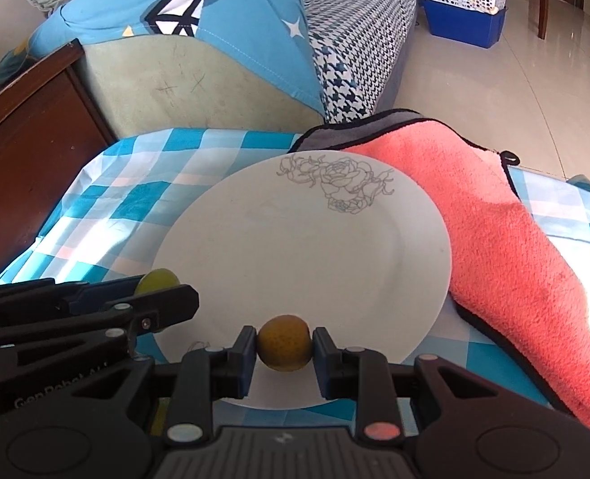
Which is the more faraway one, the pink towel at pixel 512,259 or the spot at pixel 283,340?
The pink towel at pixel 512,259.
Which is the more faraway one, the orange fruit at pixel 285,343 or the checked bench at pixel 130,192?
The checked bench.
Which is the more faraway one, the green fruit at pixel 157,280 or the spot at pixel 400,215?
The spot at pixel 400,215.
Which is the more faraway one, the spot at pixel 345,212 or the spot at pixel 164,334?
The spot at pixel 345,212.
Which is the more faraway one, the spot at pixel 397,282 or the spot at pixel 280,89?
The spot at pixel 280,89.
Please determine how far apart the orange fruit at pixel 285,343 and the spot at pixel 397,282 are.
Just about 3.5 in.
